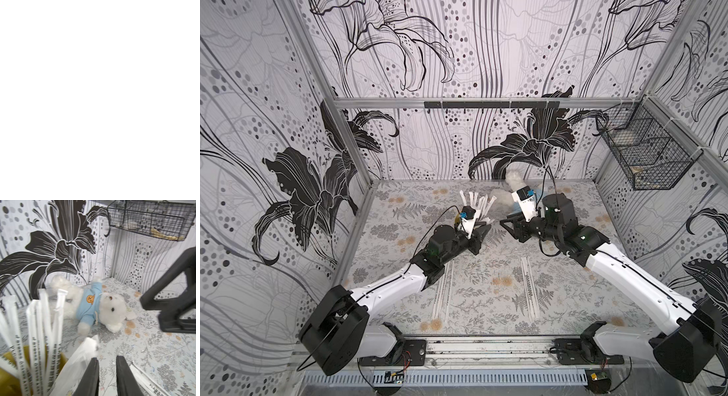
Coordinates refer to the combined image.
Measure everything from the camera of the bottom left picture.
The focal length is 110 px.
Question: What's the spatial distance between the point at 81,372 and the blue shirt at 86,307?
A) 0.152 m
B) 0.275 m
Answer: B

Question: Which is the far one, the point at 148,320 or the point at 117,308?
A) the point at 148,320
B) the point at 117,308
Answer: A

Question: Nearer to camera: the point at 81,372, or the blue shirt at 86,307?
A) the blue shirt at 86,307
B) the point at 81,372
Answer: B

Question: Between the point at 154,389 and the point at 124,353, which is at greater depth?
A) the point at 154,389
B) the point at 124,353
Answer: B

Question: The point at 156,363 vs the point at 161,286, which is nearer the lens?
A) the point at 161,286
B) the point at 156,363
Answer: A

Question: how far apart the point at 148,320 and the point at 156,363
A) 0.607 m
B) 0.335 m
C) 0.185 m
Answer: C

